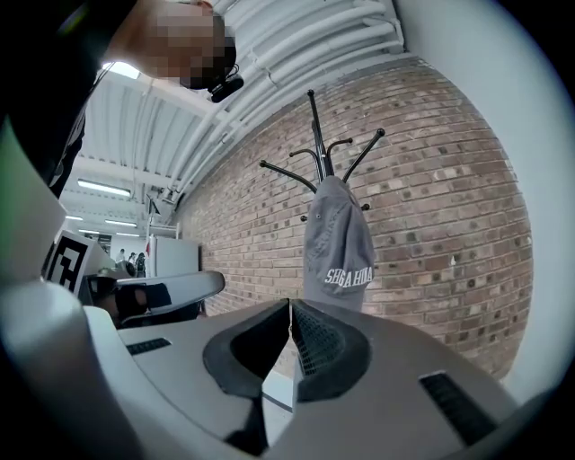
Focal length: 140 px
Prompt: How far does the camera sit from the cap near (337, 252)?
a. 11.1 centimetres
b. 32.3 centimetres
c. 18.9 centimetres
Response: c. 18.9 centimetres

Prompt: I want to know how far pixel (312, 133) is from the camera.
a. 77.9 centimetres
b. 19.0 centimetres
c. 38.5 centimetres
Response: a. 77.9 centimetres

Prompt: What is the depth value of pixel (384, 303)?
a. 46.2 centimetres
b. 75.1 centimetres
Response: a. 46.2 centimetres

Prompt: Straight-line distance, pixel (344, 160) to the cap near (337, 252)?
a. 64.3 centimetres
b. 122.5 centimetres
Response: a. 64.3 centimetres

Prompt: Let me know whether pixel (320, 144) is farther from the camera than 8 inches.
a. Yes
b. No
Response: a. Yes

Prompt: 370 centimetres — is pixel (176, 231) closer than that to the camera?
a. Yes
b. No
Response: a. Yes

